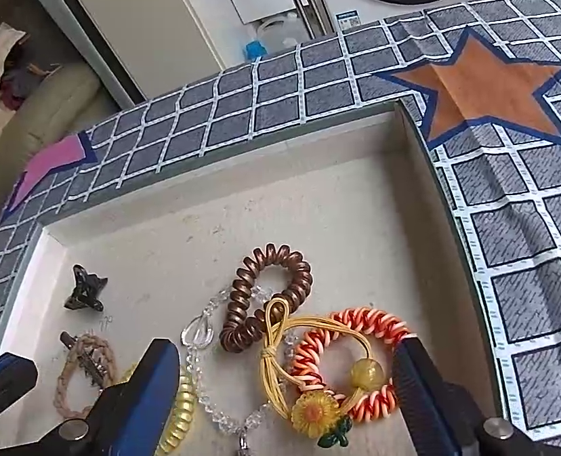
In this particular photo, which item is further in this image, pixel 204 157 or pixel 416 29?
pixel 416 29

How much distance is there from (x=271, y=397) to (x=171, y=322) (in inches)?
3.54

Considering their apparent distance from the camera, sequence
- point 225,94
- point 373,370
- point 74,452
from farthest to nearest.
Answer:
1. point 225,94
2. point 373,370
3. point 74,452

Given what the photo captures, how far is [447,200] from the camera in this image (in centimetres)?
17.0

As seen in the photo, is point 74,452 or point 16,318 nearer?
point 74,452

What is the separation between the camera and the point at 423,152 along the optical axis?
195mm

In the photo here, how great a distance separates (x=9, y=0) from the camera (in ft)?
3.402

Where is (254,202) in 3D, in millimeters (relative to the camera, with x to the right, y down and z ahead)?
(-17, -16, 264)

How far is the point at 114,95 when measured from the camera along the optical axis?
3.725 ft

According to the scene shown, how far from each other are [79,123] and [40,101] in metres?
0.126

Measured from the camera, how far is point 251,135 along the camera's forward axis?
318 mm

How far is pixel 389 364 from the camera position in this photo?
162 millimetres

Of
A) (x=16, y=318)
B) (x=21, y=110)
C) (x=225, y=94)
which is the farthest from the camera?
(x=21, y=110)

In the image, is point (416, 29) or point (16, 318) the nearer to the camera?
point (16, 318)

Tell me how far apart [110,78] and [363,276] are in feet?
3.610

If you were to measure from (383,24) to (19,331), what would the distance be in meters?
0.408

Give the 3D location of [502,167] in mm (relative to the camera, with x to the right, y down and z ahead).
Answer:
(125, -35, 210)

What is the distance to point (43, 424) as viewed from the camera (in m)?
0.216

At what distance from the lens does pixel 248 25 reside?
1233 millimetres

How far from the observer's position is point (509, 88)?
0.248m

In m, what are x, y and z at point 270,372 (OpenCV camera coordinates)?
(-0.004, 0.060, 0.166)

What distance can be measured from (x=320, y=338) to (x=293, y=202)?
0.098m

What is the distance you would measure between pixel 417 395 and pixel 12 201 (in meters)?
0.522
